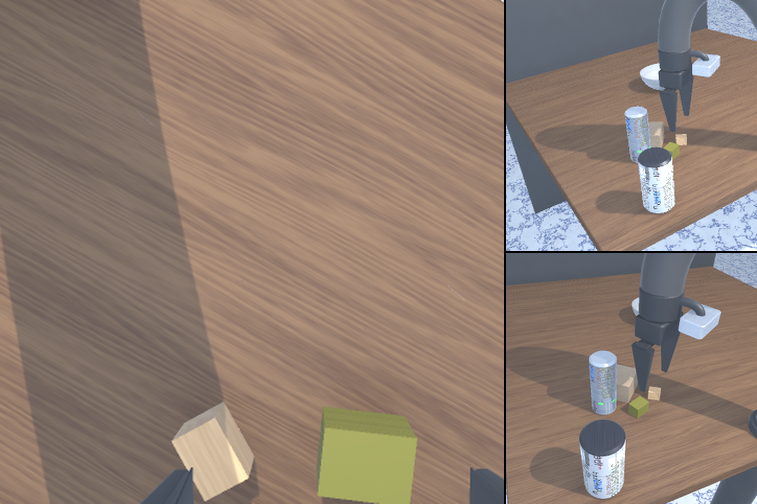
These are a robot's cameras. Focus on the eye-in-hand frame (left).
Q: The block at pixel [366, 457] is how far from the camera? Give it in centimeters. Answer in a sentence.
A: Measured from the camera, the block at pixel [366, 457] is 19.5 cm away.
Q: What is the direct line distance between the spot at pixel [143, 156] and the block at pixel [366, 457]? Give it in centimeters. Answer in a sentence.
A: The spot at pixel [143, 156] and the block at pixel [366, 457] sit about 15.4 cm from each other.
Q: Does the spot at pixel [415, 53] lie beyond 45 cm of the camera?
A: no
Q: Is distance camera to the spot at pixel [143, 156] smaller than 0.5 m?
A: yes
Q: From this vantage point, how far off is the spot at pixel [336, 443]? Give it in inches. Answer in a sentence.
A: The spot at pixel [336, 443] lies at roughly 7.7 in from the camera.
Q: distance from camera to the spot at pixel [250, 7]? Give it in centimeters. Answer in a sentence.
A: In camera coordinates, the spot at pixel [250, 7] has a depth of 22.4 cm.
